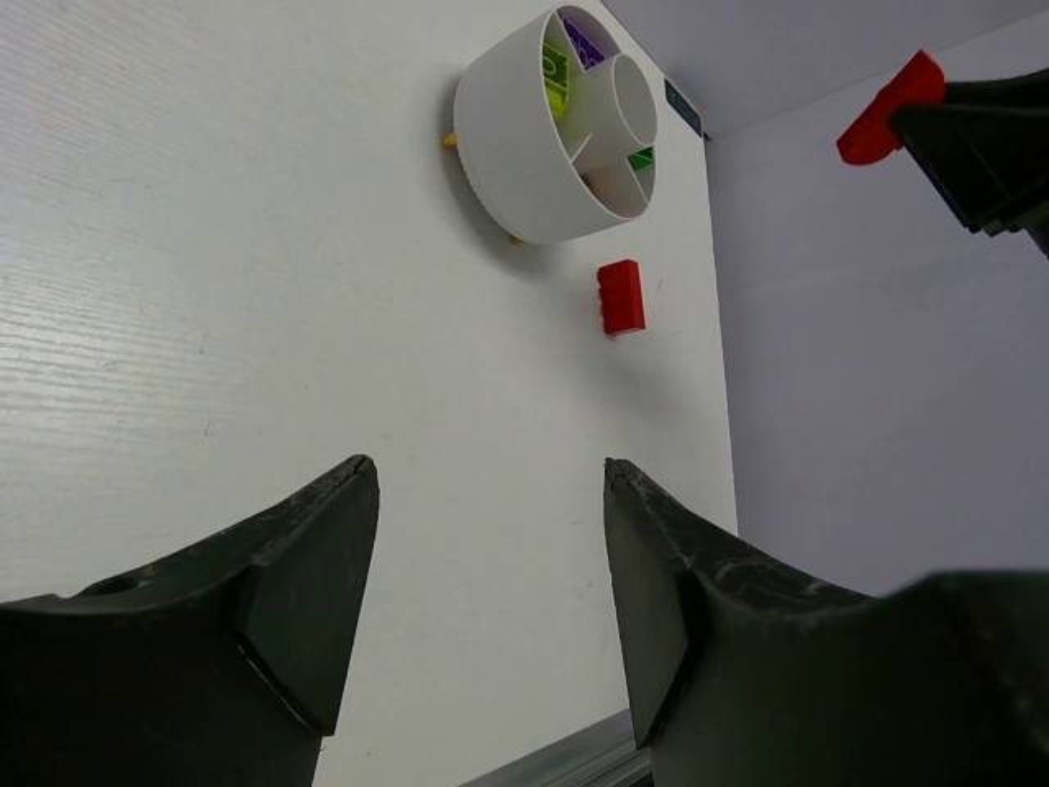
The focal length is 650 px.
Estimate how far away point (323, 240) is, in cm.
36.3
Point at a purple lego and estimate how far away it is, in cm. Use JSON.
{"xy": [587, 53], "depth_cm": 46.4}
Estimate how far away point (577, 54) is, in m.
0.451
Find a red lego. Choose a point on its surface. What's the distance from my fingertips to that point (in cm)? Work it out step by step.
Where the fingertips would meet: pixel (488, 472), depth ≈ 14.9 cm
Red lego: pixel (620, 277), depth ≈ 58.3 cm
Forward = object depth - fingertip depth = 58.3 - 14.9 = 43.4 cm
Right of the fingertips ≈ 10.3 cm
Down from the fingertips ≈ -12.7 cm
Distance = sqrt(forward^2 + right^2 + down^2) = sqrt(43.4^2 + 10.3^2 + (-12.7)^2) = 46.4 cm
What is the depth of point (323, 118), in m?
0.375
